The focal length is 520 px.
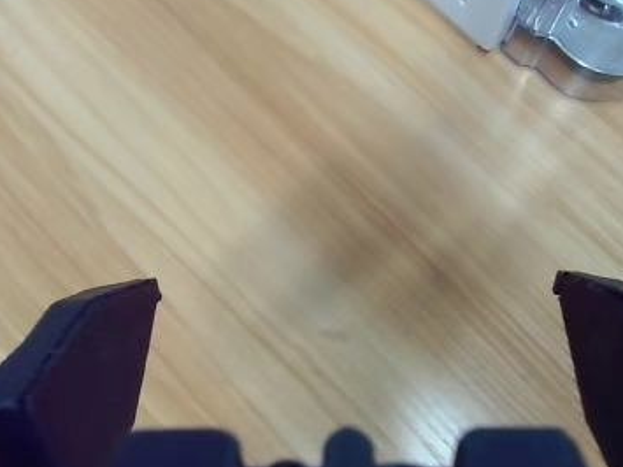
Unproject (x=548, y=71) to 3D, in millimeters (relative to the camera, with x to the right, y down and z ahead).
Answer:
(113, -77, 255)

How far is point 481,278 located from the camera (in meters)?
0.24

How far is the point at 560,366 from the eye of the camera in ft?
0.76

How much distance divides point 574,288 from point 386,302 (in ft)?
0.46

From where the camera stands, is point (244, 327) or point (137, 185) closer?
point (244, 327)

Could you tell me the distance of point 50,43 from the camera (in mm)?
298

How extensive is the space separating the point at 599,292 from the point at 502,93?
18.6 cm

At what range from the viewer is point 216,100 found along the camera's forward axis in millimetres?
280

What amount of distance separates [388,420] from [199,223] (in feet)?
0.44

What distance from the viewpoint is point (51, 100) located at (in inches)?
11.44

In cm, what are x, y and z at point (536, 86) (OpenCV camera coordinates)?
(11.0, -7.2, 26.2)

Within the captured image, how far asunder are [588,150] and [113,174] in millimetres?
235

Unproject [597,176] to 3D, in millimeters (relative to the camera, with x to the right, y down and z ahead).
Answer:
(138, -28, 248)

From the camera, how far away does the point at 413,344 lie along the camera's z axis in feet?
0.79

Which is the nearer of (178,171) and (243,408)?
(243,408)

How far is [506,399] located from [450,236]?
3.23 inches

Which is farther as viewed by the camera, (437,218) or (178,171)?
(178,171)

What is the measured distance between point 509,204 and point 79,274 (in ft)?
0.70

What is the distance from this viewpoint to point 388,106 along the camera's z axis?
0.27m

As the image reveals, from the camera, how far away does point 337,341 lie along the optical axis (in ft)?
0.81

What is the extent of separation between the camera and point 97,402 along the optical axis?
0.296 ft
